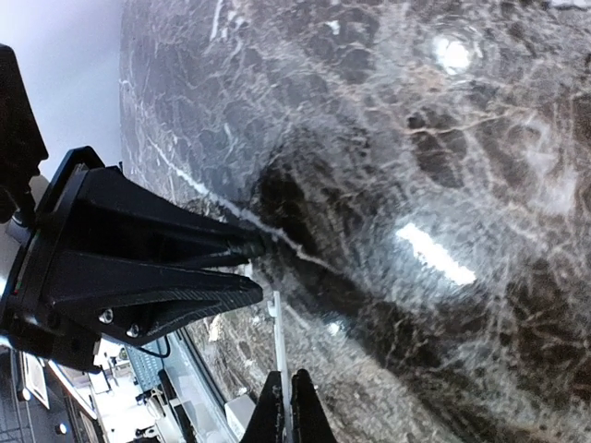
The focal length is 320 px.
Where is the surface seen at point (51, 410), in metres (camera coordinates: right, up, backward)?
(-2.676, -2.135, -2.452)

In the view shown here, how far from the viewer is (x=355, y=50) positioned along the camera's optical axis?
7.7 cm

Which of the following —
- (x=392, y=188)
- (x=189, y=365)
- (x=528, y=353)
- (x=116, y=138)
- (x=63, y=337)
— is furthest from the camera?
(x=116, y=138)

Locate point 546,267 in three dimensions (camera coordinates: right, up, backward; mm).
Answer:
(52, -9, -49)

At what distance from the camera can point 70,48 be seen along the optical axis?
39.6 centimetres

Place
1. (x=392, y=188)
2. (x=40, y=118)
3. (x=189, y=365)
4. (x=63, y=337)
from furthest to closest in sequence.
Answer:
(x=40, y=118), (x=189, y=365), (x=63, y=337), (x=392, y=188)

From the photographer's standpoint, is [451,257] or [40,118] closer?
[451,257]

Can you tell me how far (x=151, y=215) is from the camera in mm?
114

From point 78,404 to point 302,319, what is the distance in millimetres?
3946

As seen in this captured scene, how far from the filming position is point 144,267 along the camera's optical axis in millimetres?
101

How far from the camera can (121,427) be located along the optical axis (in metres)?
2.497

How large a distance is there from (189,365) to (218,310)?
303mm

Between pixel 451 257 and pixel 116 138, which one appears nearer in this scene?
pixel 451 257

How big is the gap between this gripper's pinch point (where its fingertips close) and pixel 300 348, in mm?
42

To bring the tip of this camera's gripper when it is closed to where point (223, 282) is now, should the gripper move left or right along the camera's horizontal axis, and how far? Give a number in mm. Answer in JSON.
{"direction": "left", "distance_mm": 22}

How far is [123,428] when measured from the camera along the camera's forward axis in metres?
2.496

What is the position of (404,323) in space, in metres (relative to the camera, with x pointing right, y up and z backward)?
(0.034, -0.029, -0.084)

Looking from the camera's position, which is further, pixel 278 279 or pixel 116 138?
pixel 116 138

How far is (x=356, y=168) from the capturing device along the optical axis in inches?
3.44

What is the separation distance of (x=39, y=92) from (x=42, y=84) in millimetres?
16

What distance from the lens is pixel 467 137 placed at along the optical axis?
0.059m

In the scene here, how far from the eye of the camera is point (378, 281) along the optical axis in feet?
0.294

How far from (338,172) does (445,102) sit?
4.0cm

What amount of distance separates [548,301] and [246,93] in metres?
0.129

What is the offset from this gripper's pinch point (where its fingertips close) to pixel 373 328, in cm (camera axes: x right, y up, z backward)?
(2.7, 1.8, -0.1)

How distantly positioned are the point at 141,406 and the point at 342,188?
3.644 m

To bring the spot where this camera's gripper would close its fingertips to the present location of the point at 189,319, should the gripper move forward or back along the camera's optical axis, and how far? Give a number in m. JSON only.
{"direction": "forward", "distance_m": 0.036}
